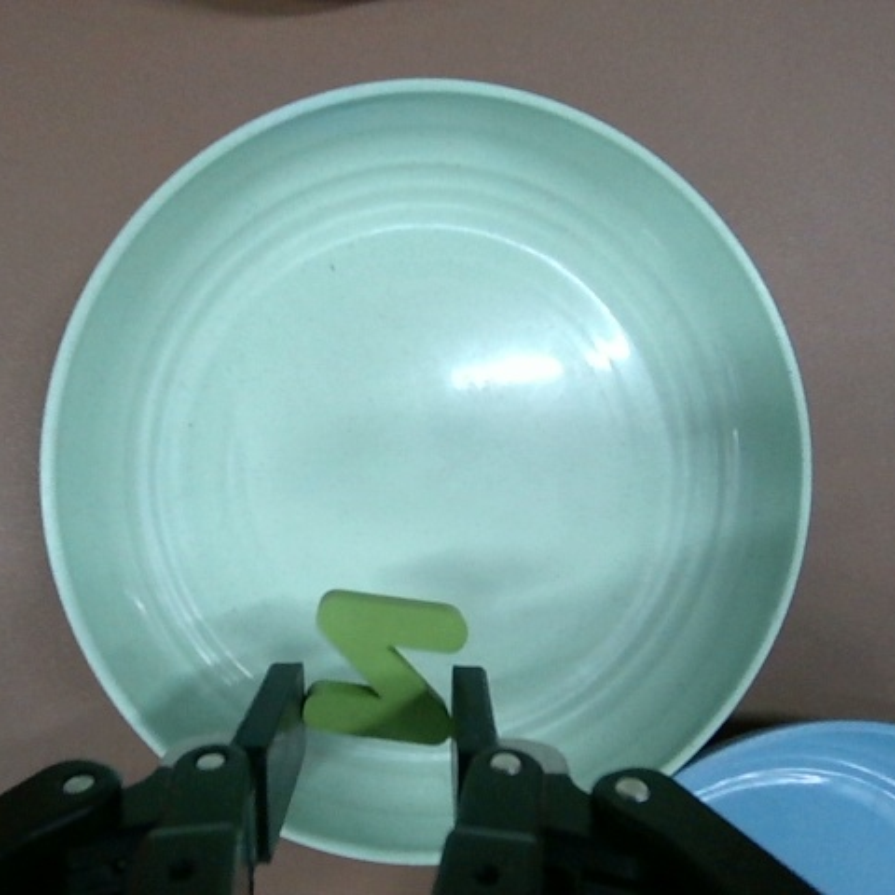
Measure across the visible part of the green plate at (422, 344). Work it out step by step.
Physical span ~ 19.5 cm
Opposite edges: (50, 396), (810, 453)
Span in pixels = sqrt((810 - 50)**2 + (453 - 396)**2) = 762 px
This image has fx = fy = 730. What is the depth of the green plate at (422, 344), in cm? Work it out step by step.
Depth = focal length * physical span / span in pixels = 730 * 19.5 / 762 = 18.7 cm
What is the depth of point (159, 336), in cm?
18.4
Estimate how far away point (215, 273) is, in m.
0.19
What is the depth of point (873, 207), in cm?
23.3
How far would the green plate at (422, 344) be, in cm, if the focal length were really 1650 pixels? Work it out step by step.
Depth = focal length * physical span / span in pixels = 1650 * 19.5 / 762 = 42.2 cm
